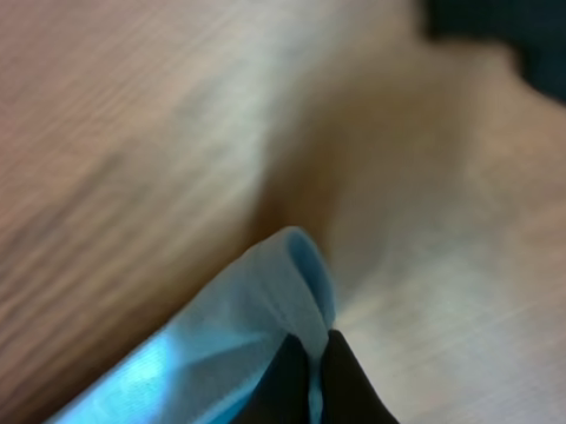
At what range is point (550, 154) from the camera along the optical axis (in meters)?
0.14

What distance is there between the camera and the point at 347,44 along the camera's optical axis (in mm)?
139

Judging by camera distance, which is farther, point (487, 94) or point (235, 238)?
point (235, 238)

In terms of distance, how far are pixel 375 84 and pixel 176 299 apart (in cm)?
13.1

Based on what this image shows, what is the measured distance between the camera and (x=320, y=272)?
0.17 meters

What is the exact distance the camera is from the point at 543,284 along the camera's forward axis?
161mm

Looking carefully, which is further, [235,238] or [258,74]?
[235,238]

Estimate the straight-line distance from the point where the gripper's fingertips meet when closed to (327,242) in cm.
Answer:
7.6

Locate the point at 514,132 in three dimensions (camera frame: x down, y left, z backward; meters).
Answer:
(-0.031, -0.090, -0.142)

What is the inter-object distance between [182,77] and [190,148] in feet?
0.09

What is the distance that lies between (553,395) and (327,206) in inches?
5.94

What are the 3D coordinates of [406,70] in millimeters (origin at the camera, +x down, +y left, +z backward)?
(-53, -46, -139)

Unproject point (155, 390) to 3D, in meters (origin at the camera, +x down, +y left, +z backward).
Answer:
(0.090, 0.064, -0.197)

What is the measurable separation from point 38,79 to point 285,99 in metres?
0.10

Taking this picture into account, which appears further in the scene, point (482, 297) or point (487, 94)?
point (482, 297)

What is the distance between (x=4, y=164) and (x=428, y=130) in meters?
0.18

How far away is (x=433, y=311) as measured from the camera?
0.562 feet

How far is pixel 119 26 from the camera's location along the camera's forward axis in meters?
0.15

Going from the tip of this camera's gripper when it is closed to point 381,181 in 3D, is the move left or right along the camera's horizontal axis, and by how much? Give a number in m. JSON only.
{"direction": "right", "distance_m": 0.033}

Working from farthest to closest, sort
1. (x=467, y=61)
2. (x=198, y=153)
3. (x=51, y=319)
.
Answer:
(x=51, y=319) > (x=198, y=153) > (x=467, y=61)

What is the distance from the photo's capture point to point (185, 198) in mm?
167

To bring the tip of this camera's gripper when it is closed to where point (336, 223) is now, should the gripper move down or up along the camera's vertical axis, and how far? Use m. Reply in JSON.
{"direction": "up", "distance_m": 0.030}

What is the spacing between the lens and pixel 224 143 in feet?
0.52

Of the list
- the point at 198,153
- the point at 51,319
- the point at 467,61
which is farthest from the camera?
the point at 51,319

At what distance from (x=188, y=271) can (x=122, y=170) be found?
0.05 meters

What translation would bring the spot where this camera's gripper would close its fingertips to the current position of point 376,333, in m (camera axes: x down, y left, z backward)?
(0.024, -0.037, -0.085)

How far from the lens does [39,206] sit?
0.581 feet
